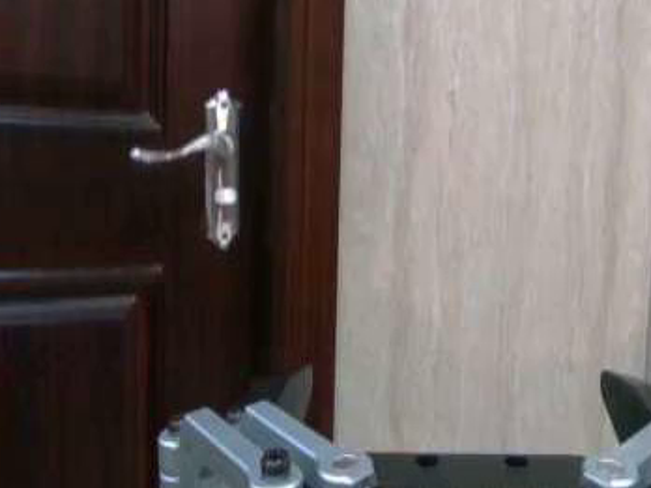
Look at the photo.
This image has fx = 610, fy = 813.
The camera's distance to the door handle at pixel (x=219, y=144) comes out to 73.3 cm.
The real-world distance between the door handle at pixel (x=219, y=144) and point (x=92, y=45) is approximately 15.6 cm.
The camera sees point (x=519, y=432) at a depth of 78.8 cm.
Going straight from point (x=128, y=227) to point (x=575, y=324) covers 57.1 cm.
